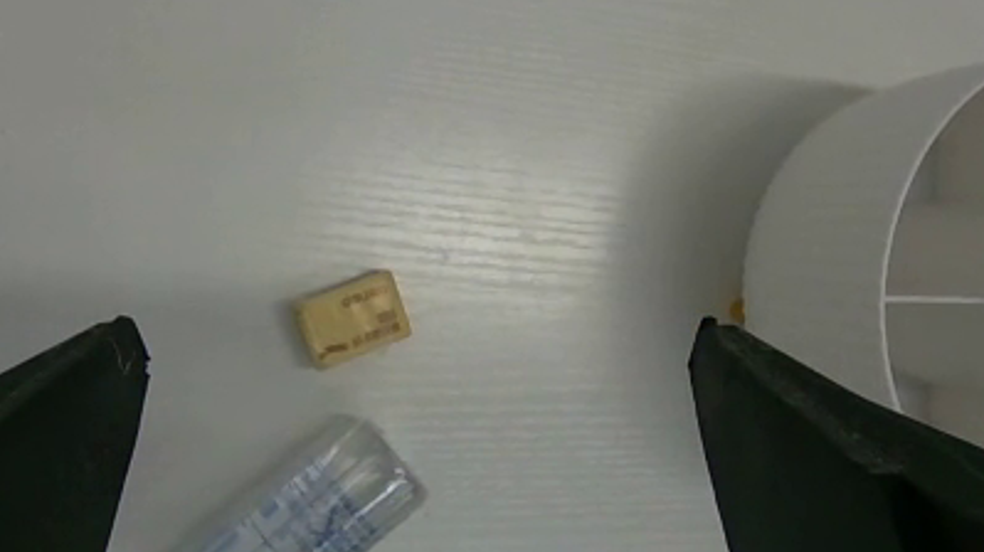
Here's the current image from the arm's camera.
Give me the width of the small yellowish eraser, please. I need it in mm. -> Around 22 millimeters across.
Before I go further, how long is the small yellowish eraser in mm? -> Best guess, 32 millimeters.
